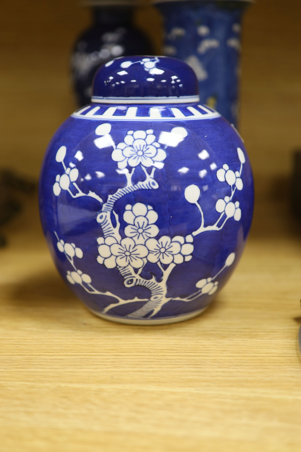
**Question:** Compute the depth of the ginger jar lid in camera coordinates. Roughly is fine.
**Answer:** Roughly 56 cm.

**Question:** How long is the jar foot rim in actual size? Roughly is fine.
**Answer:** 9 cm end to end.

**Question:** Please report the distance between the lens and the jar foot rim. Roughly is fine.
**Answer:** The jar foot rim sits about 59 cm away.

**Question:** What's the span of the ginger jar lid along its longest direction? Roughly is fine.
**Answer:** Looks like 8 cm.

